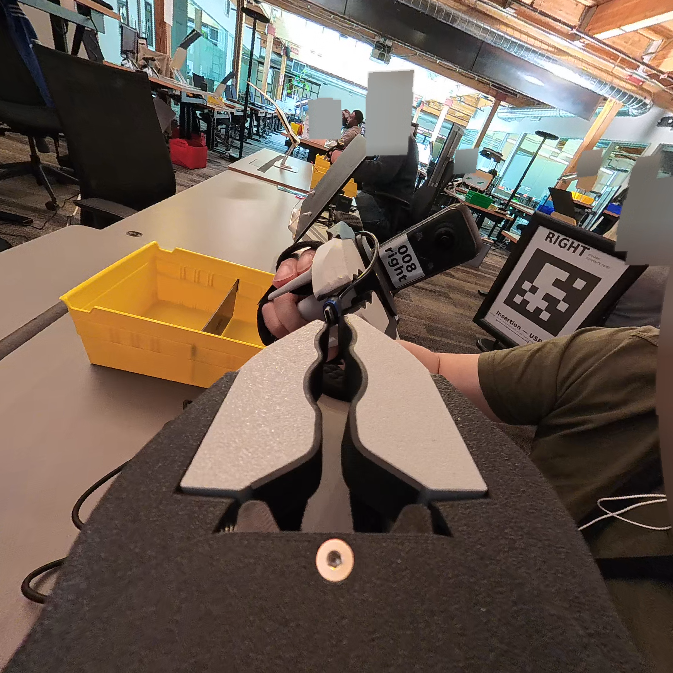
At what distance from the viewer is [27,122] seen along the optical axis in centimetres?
199.8

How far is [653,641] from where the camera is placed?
24.6 centimetres

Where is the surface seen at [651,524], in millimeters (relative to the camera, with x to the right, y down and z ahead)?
(287, 170, 278)

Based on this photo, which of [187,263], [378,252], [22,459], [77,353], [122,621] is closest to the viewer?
[122,621]

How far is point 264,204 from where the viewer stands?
1.37m

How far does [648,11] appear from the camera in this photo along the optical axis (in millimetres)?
3630

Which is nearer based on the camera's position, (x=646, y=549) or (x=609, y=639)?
(x=609, y=639)

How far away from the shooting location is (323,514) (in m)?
0.34

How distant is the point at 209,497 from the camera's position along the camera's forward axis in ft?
0.20

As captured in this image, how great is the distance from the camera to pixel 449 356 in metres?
0.47

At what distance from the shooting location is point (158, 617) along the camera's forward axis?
4.3 centimetres

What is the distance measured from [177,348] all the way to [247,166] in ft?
6.08

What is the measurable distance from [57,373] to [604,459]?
633 mm

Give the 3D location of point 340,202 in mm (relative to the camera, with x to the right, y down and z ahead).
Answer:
(21, -689, 1607)

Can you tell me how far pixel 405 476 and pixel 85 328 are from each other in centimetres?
43.7

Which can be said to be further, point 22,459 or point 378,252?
point 22,459

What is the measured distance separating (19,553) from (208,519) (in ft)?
1.06

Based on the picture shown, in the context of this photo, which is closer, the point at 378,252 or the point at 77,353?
the point at 378,252

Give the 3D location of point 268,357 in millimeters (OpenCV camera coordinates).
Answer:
(-22, 7, 101)

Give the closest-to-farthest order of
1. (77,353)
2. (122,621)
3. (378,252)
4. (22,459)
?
(122,621) < (378,252) < (22,459) < (77,353)

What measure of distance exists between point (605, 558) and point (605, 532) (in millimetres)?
23

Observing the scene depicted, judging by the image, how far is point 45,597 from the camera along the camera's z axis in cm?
22.3

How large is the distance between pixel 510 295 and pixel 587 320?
0.17 metres
